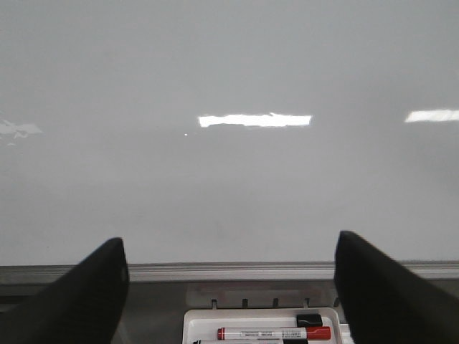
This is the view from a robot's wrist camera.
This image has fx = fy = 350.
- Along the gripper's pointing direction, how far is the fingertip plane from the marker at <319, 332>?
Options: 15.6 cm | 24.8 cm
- 24.8 cm
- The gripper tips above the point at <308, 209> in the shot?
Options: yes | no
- no
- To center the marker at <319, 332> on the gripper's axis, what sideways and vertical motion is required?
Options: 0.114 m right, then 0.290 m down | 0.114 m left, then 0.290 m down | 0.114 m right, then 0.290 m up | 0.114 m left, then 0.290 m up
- 0.114 m right, then 0.290 m down
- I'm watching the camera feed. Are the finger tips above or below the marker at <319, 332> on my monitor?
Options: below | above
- above
